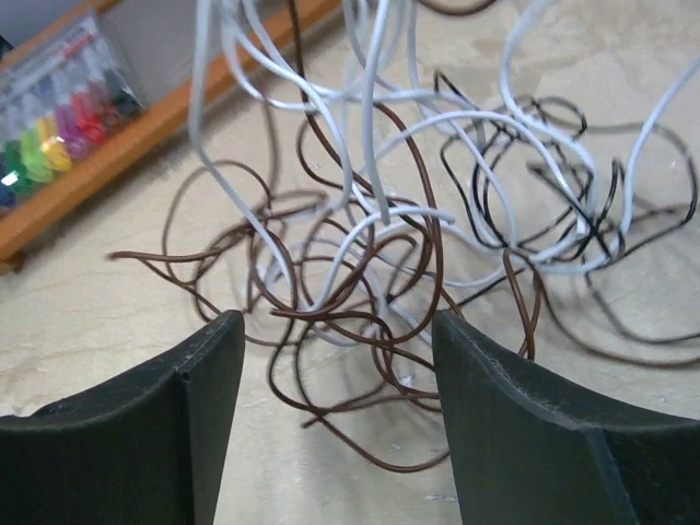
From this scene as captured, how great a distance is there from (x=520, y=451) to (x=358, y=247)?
0.143 metres

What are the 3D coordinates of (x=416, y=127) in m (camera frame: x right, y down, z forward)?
(0.029, -0.060, 0.213)

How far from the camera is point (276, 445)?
0.604 ft

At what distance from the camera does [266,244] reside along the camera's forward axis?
0.227 m

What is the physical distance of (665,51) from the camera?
20.7cm

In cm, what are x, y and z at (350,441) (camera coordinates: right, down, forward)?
(0.0, 6.7, 17.6)

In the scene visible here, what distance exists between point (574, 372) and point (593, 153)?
0.302 feet

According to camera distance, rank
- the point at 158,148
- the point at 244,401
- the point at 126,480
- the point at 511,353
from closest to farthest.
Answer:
1. the point at 126,480
2. the point at 511,353
3. the point at 244,401
4. the point at 158,148

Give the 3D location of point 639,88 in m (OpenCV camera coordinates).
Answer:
(0.123, -0.074, 0.204)

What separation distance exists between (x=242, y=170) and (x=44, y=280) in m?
0.134

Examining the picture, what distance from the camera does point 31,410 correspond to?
0.231m

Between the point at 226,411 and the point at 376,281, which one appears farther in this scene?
the point at 376,281

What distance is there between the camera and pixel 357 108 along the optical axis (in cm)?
25.0

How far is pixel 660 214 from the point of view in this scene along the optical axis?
17.7cm

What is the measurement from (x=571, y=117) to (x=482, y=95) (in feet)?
0.137

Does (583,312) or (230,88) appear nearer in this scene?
(583,312)

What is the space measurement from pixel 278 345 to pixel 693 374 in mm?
150

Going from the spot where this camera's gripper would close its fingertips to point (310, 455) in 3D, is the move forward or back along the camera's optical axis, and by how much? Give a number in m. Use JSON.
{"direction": "forward", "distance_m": 0.029}

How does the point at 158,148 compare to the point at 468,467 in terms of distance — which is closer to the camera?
the point at 468,467

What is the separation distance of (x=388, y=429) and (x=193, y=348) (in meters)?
0.093

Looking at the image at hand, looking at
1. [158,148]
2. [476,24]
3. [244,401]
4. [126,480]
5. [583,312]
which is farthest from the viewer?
[158,148]

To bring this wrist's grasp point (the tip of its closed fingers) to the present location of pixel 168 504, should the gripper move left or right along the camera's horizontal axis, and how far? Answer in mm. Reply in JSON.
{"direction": "left", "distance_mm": 28}

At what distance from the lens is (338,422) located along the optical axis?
181 mm

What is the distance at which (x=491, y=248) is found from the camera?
19.2 centimetres

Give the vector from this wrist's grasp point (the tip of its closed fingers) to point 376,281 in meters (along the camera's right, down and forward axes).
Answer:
(0.015, -0.010, 0.048)

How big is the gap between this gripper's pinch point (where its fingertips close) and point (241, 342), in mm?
30

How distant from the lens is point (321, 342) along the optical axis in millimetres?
198
